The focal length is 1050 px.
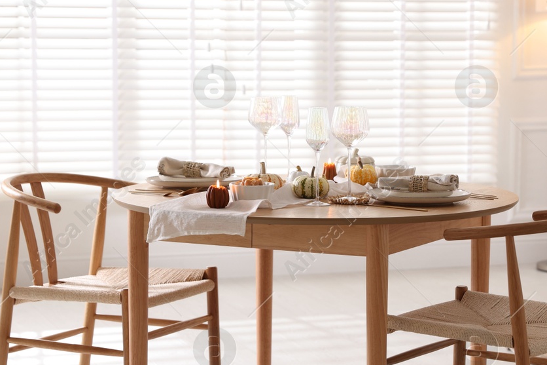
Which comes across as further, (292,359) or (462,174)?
(462,174)

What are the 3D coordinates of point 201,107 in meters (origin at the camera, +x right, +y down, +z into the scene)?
(-0.36, -0.37, 5.32)

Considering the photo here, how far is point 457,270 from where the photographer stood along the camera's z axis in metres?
5.57

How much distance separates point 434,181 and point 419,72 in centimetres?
302

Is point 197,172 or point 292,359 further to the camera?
point 292,359

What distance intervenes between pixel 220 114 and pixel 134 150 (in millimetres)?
461

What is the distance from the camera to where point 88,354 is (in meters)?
3.02

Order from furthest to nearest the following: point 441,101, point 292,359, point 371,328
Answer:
point 441,101 > point 292,359 > point 371,328

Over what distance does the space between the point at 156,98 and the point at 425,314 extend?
294cm

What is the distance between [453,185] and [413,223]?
0.18m

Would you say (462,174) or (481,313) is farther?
(462,174)

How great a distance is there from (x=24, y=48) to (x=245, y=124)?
1.12 meters

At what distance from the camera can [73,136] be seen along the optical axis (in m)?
5.22

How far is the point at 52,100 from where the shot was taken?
5176 millimetres

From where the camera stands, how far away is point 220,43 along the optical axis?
17.5 feet

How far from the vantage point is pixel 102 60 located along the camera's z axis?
5230 mm

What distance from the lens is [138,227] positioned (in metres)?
2.69

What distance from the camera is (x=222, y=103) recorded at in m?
5.33

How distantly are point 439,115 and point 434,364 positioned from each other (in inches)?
81.9

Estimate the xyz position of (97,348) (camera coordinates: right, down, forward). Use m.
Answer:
(-0.47, 0.45, 2.86)

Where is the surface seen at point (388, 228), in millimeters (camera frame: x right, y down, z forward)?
(273, 108, 2475)

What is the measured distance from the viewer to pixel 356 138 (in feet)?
8.87

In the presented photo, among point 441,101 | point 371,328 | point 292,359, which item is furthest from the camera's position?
point 441,101
